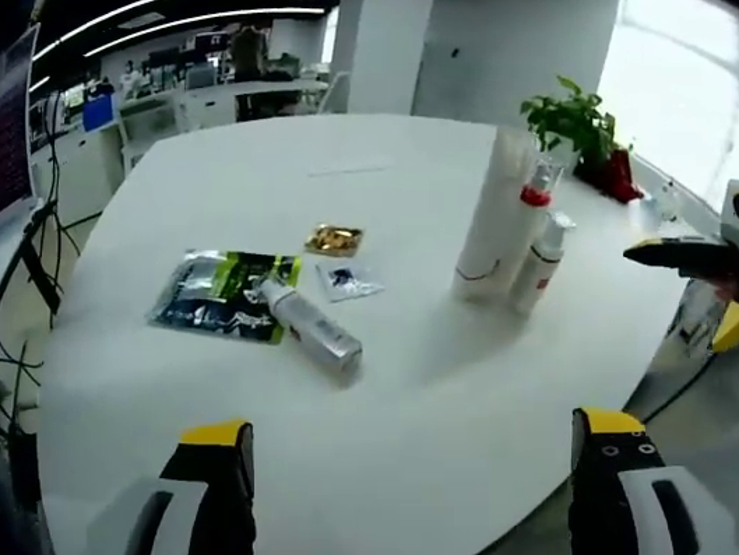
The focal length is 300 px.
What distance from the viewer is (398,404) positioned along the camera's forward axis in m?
0.217

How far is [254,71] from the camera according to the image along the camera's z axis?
285.3cm

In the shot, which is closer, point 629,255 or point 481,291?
point 629,255

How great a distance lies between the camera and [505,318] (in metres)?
0.295

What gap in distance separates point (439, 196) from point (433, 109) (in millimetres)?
3346

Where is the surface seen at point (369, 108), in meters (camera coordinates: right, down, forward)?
(-0.043, -1.697, 2.636)

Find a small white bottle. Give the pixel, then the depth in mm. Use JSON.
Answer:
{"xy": [542, 263], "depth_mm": 246}

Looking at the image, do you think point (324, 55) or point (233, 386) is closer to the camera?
point (233, 386)

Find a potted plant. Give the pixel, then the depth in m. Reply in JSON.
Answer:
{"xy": [577, 126], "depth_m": 0.689}

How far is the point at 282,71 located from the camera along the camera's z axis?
234.8cm

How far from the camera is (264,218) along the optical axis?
1.318 feet

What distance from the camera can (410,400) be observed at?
220 millimetres

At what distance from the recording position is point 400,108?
2764 millimetres

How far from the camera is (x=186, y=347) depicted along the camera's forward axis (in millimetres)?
235

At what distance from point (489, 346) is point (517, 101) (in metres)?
2.910

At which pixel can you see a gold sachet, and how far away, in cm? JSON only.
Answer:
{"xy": [333, 239], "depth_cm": 37.5}

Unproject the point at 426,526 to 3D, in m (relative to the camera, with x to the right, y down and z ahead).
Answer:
(0.032, 0.167, 0.144)

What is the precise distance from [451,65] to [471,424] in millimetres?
3652

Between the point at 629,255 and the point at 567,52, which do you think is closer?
the point at 629,255

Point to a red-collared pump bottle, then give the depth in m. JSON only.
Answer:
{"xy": [528, 231], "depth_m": 0.266}

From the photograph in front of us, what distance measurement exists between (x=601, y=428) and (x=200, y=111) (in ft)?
8.064

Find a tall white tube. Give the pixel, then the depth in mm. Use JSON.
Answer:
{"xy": [491, 222], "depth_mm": 247}

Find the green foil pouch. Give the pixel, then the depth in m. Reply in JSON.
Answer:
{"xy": [218, 294], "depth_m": 0.285}
